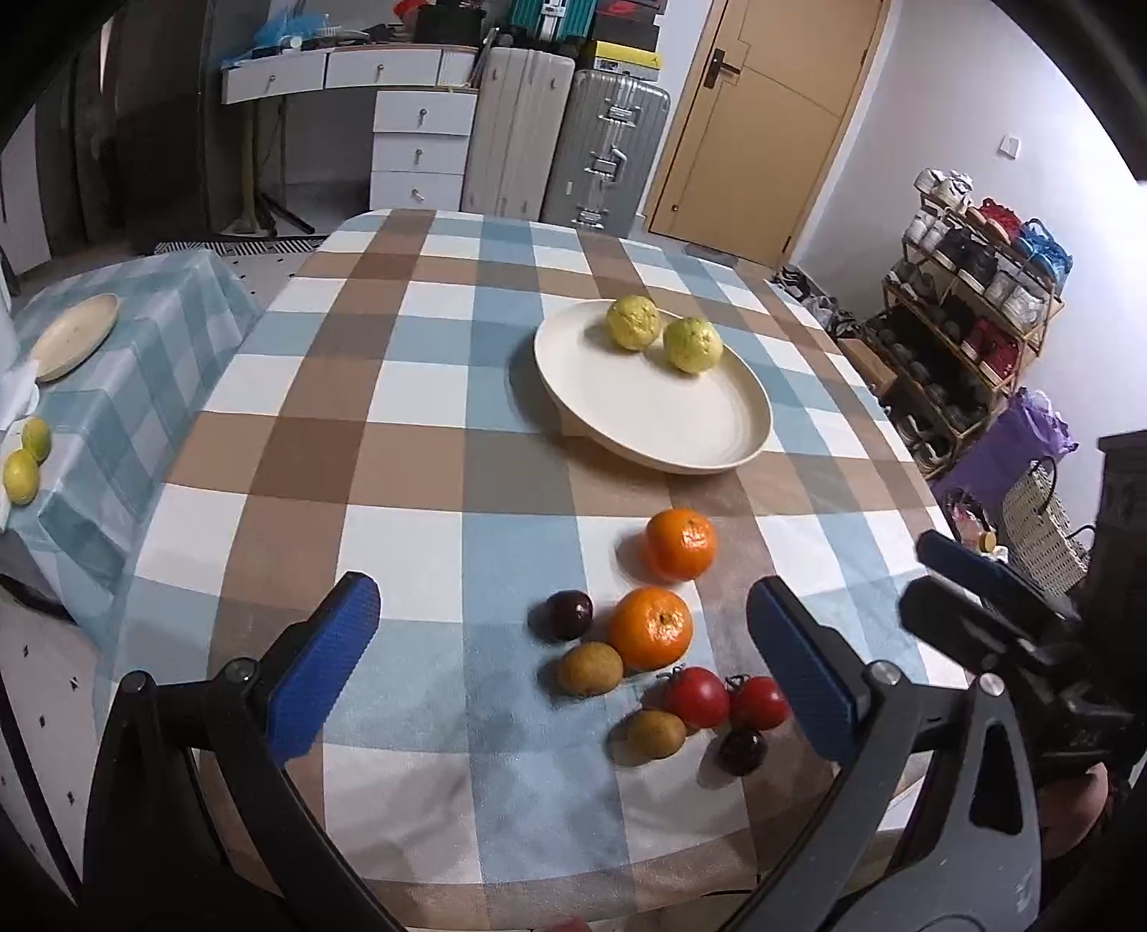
The real-world width of the dark fruit located at (567,609) is close to 2.2 centimetres.
The range from the camera to the dark fruit located at (567,609) is 19.6 centimetres.
